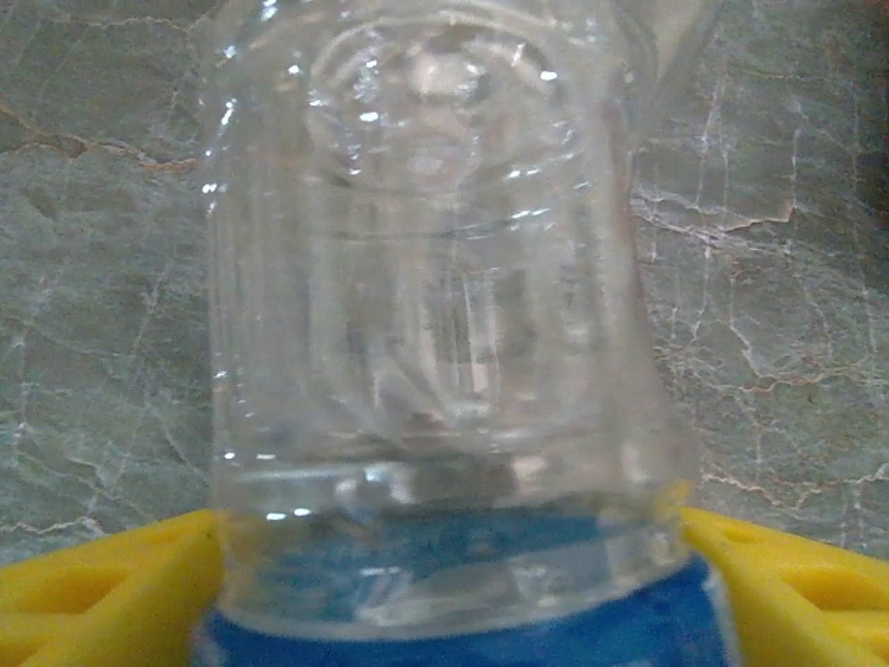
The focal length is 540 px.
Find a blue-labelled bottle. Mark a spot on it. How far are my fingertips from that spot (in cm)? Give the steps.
Where the fingertips would meet: pixel (452, 533), depth: about 9.3 cm
Blue-labelled bottle: pixel (454, 459), depth: about 10.1 cm
Forward = object depth - fingertip depth = 10.1 - 9.3 = 0.8 cm
Right of the fingertips: about 0.1 cm
Down from the fingertips: about -1.1 cm
Straight-line distance = sqrt(forward^2 + right^2 + down^2) = sqrt(0.8^2 + 0.1^2 + (-1.1)^2) = 1.4 cm
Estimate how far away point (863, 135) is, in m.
0.129
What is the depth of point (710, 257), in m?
0.119
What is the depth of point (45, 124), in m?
0.119
